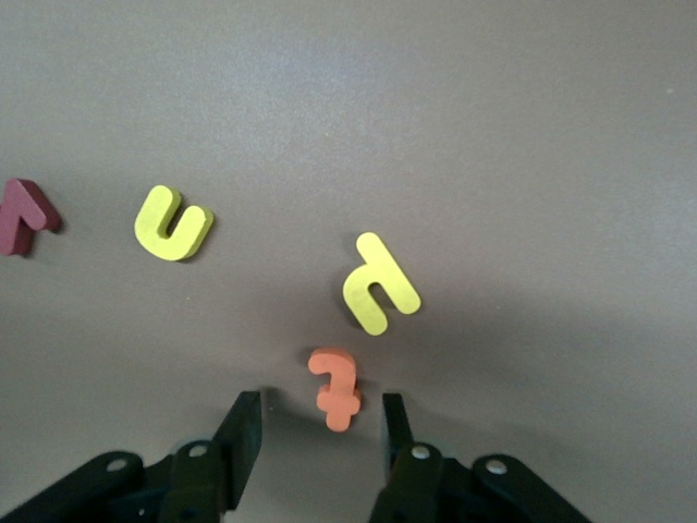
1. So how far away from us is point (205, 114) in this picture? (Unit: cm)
approx. 16 cm
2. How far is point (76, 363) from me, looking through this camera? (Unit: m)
approx. 0.17 m
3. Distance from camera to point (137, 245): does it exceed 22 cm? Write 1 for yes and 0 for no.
0
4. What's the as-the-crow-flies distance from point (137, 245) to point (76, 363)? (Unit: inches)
approx. 2 in
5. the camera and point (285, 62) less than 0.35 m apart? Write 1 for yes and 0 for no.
1
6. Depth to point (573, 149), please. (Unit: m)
approx. 0.15 m
